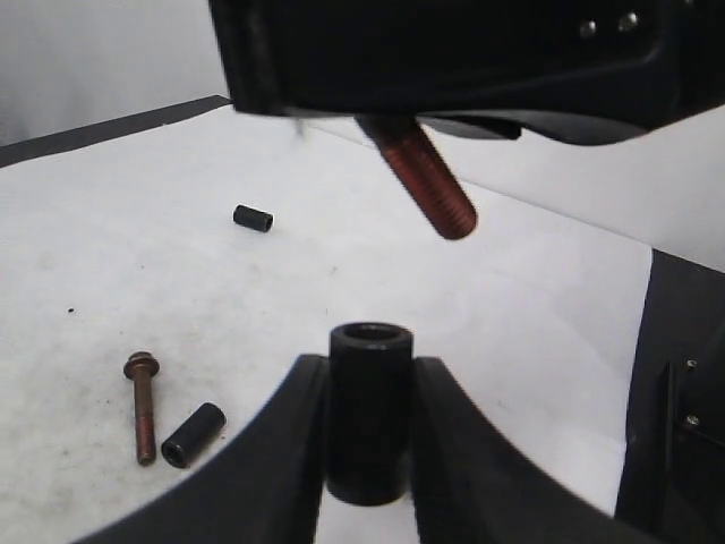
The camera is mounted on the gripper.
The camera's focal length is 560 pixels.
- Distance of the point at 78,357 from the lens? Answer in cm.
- About 35.3 centimeters
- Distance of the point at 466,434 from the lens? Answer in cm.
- About 8.5 centimeters
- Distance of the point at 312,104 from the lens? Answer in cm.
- About 7.8 centimeters
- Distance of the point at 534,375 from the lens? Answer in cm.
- About 40.8 centimeters
